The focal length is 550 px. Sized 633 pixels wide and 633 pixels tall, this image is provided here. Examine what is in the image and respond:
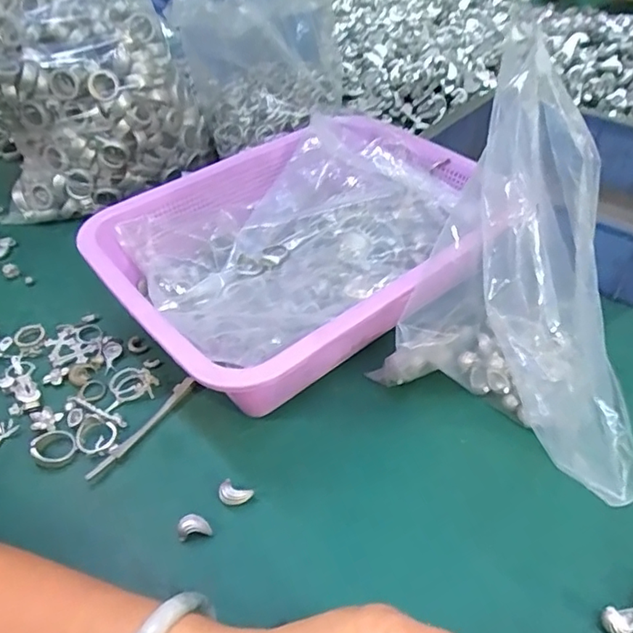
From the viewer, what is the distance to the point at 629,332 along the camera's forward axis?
429mm

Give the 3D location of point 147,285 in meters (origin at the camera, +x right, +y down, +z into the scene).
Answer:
(-0.129, -0.024, 0.422)

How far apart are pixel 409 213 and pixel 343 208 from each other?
0.054m

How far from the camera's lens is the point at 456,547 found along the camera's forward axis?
31.9cm

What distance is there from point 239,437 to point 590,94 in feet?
1.793

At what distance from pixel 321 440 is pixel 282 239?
0.180 m

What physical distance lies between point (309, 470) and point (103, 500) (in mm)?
128

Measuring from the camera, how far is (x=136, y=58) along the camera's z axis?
489mm

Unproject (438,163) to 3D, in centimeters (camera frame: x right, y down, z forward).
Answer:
(10.7, -13.4, 48.2)

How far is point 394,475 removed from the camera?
0.351 metres

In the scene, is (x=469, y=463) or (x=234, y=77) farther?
(x=234, y=77)

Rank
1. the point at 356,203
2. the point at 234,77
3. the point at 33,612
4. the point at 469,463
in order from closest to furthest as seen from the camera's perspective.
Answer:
the point at 33,612 → the point at 469,463 → the point at 356,203 → the point at 234,77

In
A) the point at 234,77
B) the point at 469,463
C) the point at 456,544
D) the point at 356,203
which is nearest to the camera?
the point at 456,544

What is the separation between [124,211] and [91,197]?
0.133 meters

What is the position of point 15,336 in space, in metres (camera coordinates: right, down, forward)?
(-0.236, 0.016, 0.431)

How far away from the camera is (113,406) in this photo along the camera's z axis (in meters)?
0.389

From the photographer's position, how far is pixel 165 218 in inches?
17.52

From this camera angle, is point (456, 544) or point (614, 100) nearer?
point (456, 544)

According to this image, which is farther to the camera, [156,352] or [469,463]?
[156,352]

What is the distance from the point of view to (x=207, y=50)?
1.821 ft

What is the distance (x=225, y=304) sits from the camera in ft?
1.314

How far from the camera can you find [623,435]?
0.691 ft

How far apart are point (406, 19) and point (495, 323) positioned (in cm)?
80.5
